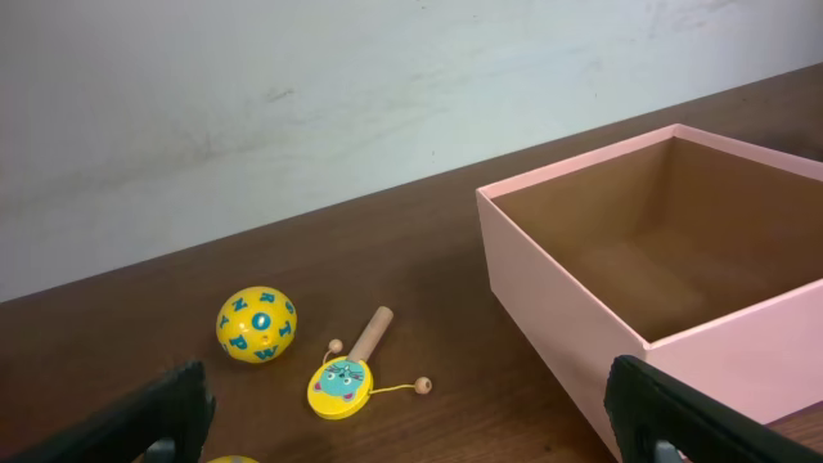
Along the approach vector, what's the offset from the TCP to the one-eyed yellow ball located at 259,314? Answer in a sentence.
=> In the pointing direction, the distance still to close between the jaws and the one-eyed yellow ball located at 259,314 is 19.8 centimeters.
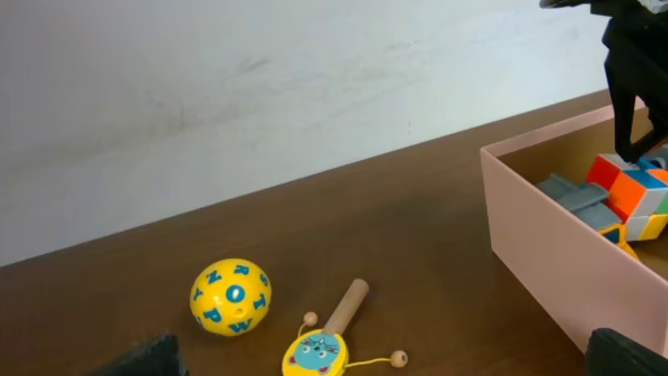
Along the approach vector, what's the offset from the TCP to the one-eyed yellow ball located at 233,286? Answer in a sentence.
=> In the pointing direction, the distance still to close between the jaws and the one-eyed yellow ball located at 233,286 is 19.8 centimeters.
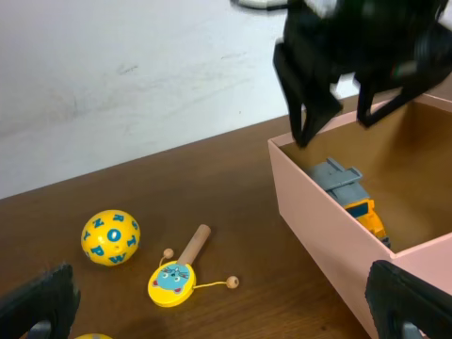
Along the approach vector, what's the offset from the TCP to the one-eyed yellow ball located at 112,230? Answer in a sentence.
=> In the pointing direction, the distance still to close between the jaws and the one-eyed yellow ball located at 112,230 is 19.8 centimeters.
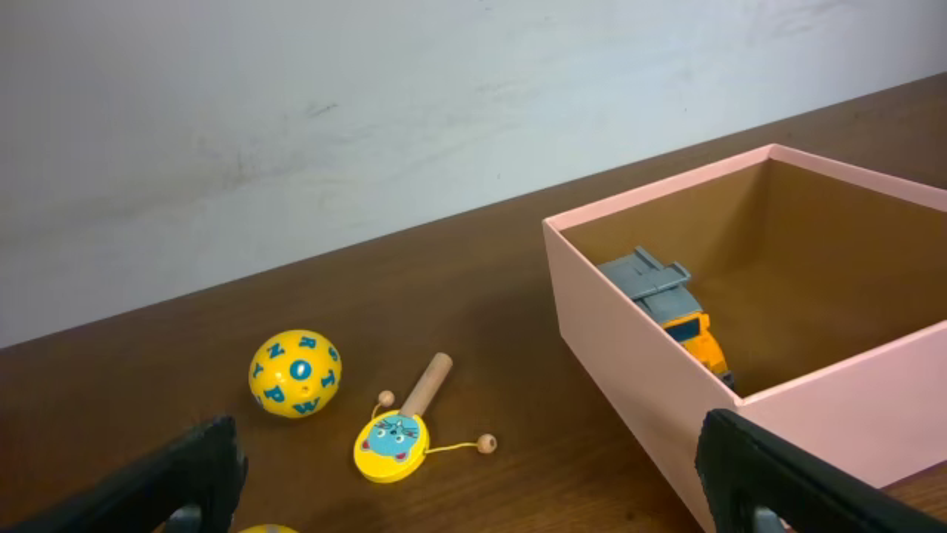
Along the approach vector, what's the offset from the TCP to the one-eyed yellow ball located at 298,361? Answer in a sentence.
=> In the pointing direction, the distance still to close between the jaws and the one-eyed yellow ball located at 298,361 is 19.8 centimeters.
